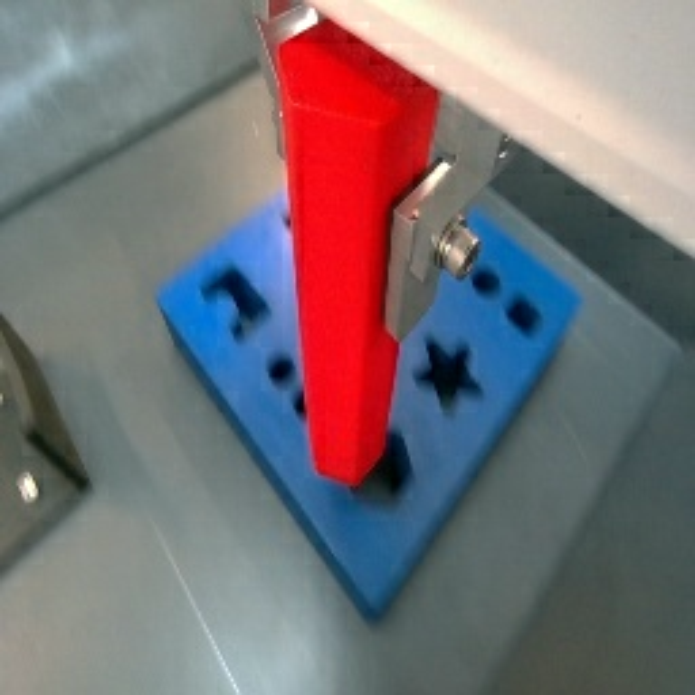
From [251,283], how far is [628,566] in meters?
0.281

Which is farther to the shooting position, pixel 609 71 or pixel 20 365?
pixel 20 365

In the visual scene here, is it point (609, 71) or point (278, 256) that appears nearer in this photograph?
point (609, 71)

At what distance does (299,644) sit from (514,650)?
0.130m

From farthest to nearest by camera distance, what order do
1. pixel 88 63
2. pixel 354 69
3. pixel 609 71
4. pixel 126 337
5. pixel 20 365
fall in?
pixel 88 63 > pixel 126 337 > pixel 20 365 > pixel 354 69 > pixel 609 71

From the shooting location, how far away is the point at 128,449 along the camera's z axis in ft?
1.037

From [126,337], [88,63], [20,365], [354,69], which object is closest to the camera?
[354,69]

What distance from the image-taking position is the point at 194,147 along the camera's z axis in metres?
0.468

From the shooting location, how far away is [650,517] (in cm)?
26.1

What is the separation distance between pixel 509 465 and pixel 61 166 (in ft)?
1.597

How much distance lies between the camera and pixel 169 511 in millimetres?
296

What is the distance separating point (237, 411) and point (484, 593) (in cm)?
18.2

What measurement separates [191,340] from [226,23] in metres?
0.370

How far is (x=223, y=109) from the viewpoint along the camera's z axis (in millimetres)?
498

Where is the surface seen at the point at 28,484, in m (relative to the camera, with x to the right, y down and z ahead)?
(-0.219, 0.073, 0.295)

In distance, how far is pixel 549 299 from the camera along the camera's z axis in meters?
0.310

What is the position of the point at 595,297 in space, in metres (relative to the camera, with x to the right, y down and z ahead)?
(0.229, -0.034, 0.375)

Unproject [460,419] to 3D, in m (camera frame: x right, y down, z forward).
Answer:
(0.077, 0.035, 0.270)

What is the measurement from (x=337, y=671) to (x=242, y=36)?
530 mm

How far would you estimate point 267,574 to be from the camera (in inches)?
10.94

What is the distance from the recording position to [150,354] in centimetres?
35.2

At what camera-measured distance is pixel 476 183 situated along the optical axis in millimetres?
104

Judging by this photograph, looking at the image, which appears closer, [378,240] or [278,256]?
[378,240]
